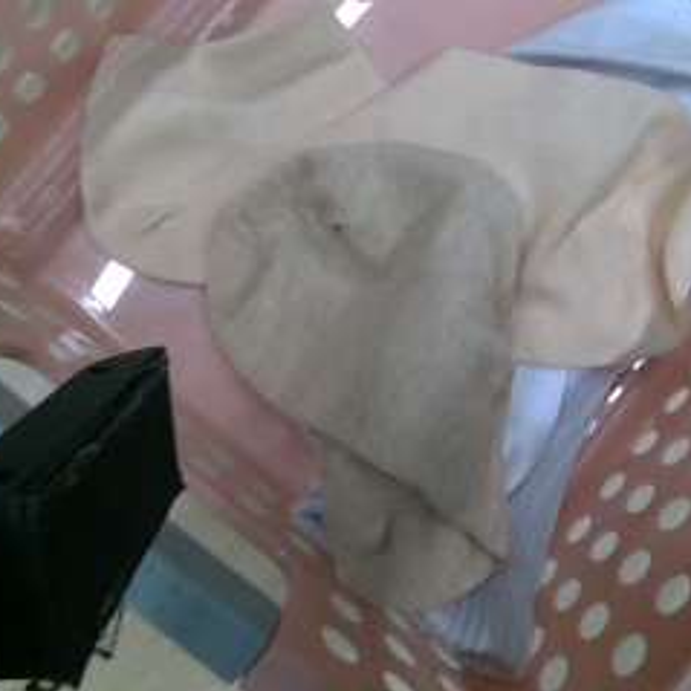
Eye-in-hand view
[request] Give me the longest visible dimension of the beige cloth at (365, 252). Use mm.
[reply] Approx. 114 mm.
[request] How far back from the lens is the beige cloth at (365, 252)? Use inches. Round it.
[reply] Approx. 7 in.
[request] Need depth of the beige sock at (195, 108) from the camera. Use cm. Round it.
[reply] Approx. 19 cm.
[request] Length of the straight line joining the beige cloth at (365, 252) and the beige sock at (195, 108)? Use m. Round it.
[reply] Approx. 0.07 m.
